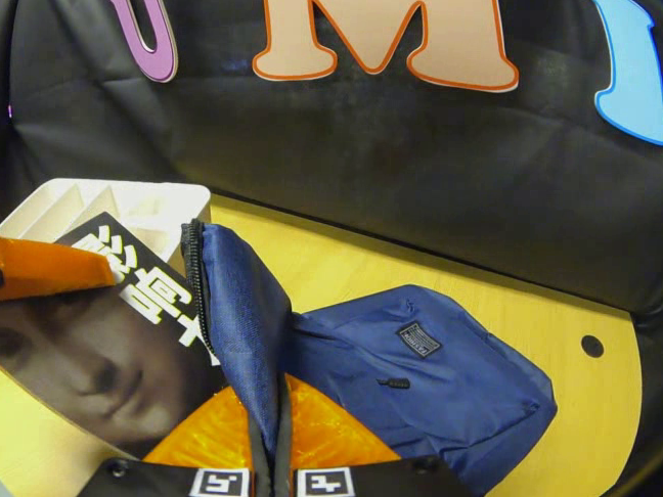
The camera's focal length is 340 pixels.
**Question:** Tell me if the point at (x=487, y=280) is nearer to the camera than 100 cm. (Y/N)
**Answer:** Y

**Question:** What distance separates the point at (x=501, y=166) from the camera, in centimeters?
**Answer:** 41.1 cm

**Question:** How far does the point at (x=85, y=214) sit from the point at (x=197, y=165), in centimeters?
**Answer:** 29.5 cm

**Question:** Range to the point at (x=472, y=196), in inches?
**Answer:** 18.1 in

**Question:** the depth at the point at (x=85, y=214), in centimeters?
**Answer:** 35.4 cm

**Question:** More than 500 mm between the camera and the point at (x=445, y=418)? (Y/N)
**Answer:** N

